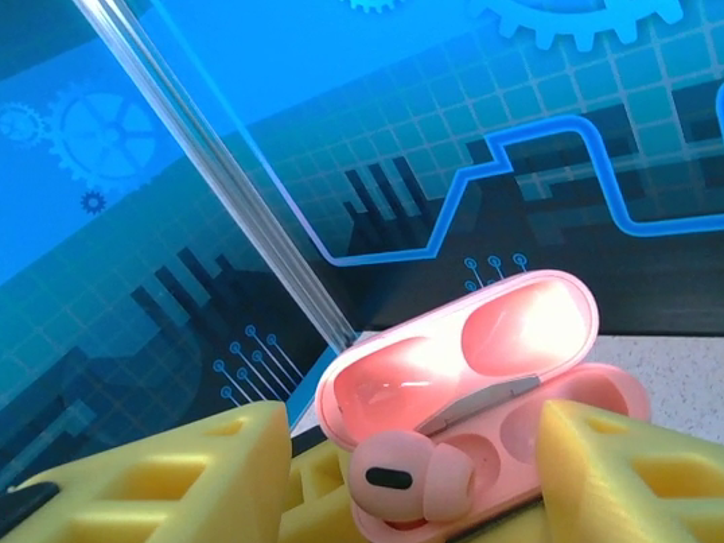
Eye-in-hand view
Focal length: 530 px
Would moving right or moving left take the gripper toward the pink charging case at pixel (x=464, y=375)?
Right
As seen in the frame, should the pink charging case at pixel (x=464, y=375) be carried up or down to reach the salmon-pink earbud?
Down
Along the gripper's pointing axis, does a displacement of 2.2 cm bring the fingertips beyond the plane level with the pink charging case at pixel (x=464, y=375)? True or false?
True
